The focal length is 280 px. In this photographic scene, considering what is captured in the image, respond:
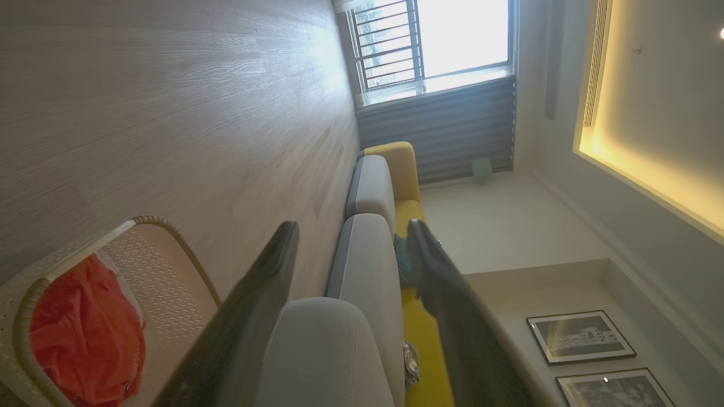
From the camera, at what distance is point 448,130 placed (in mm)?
3583

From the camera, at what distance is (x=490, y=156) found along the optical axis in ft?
12.124

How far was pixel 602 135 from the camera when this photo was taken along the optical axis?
245.5cm

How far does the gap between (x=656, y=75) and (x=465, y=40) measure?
1.896 m

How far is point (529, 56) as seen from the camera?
9.796ft

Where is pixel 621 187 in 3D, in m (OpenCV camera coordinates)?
(2.216, -0.066, 2.267)

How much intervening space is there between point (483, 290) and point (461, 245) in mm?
457

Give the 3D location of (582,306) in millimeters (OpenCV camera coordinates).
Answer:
(1834, 911, 2218)

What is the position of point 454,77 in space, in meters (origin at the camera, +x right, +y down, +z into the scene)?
(1.163, -1.464, 3.407)

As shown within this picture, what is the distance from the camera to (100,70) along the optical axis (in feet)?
1.580

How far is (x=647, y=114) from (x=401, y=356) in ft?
8.173

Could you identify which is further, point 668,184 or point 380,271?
point 668,184

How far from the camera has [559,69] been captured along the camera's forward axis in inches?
110.39

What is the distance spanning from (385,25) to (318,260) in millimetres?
2964

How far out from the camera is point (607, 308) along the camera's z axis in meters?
2.158

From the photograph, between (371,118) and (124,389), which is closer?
(124,389)

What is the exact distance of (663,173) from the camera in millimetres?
1925

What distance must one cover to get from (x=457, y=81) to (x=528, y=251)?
6.986ft

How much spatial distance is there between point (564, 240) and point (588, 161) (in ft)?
2.631

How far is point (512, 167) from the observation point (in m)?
3.682

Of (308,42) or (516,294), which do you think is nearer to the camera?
(308,42)

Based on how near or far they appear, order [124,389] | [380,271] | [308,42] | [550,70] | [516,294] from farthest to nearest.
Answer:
1. [550,70]
2. [516,294]
3. [308,42]
4. [380,271]
5. [124,389]

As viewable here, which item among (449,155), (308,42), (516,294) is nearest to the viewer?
(308,42)
